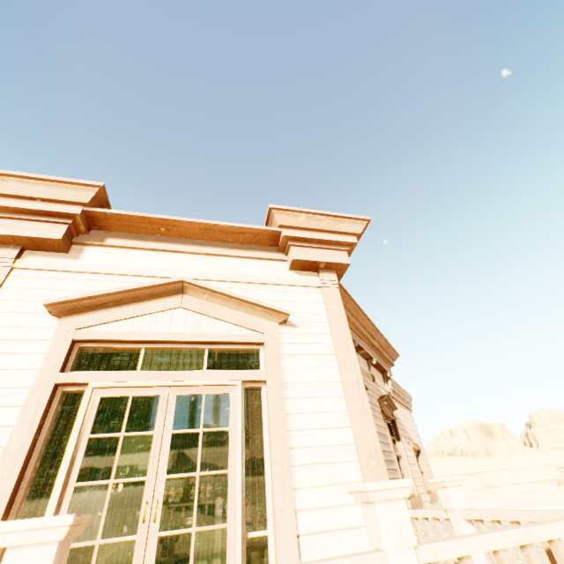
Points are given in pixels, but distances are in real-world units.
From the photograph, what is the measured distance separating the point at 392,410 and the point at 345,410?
18.3ft

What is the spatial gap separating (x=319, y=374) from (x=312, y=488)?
1.12m

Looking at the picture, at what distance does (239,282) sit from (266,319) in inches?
27.3

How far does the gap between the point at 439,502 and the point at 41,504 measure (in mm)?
12327

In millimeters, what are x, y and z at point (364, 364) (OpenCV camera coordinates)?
(2120, 2120, 7254)

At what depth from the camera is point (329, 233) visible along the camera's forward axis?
14.5ft

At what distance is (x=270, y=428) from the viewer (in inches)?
112

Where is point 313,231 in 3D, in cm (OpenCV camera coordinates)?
(48, -78, 435)

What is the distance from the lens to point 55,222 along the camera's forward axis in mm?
3539

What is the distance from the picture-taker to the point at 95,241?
12.4 ft

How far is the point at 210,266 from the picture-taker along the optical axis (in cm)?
399

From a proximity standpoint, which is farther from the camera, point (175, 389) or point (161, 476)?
point (175, 389)

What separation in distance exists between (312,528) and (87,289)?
3.43 m

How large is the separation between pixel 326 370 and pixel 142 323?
2228mm

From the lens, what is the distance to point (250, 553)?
10.3 metres

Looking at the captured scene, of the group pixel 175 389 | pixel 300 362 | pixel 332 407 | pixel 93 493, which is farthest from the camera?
pixel 93 493

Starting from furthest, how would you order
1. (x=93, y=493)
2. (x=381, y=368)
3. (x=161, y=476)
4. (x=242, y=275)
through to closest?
1. (x=381, y=368)
2. (x=93, y=493)
3. (x=242, y=275)
4. (x=161, y=476)

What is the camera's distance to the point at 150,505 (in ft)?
7.65

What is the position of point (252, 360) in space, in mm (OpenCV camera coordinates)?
(-556, 1486, 5312)

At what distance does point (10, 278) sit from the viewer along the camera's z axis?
10.7 feet

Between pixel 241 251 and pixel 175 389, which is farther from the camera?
pixel 241 251

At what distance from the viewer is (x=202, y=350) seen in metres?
3.35

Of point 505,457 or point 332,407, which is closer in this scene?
point 332,407
